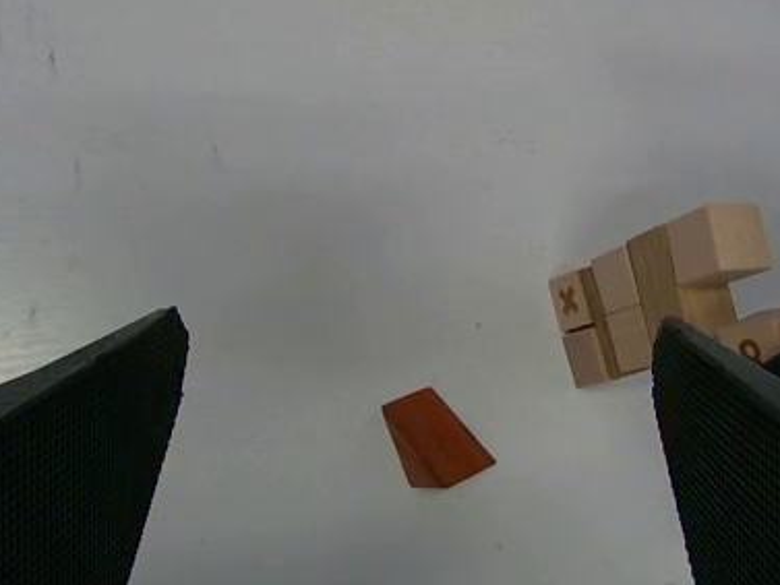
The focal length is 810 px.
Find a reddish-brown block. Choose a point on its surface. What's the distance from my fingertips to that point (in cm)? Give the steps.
Where the fingertips would meet: at (413, 324), depth ≈ 14.9 cm
Reddish-brown block: at (441, 455), depth ≈ 37.8 cm
Forward = object depth − fingertip depth = 37.8 − 14.9 = 22.9 cm
Right of the fingertips ≈ 0.4 cm
Down from the fingertips ≈ 8.8 cm
Total distance = √(forward² + right² + down²) = √(22.9² + 0.4² + 8.8²) = 24.5 cm
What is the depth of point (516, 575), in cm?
40.7
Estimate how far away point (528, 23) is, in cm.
50.7
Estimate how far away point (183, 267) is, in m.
0.38
